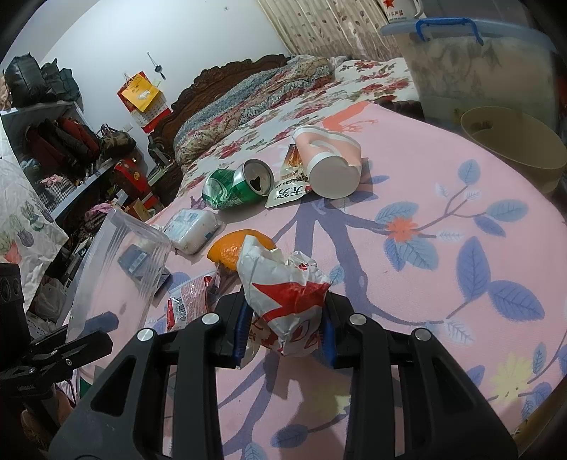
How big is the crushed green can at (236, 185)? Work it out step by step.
Real size ≈ 11.1 cm
Edges: (201, 196), (273, 174)
Apparent size = √((273 − 201)² + (196 − 174)²) = 75 px
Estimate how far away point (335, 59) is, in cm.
123.2
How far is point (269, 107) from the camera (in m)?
1.328
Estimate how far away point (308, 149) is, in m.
0.218
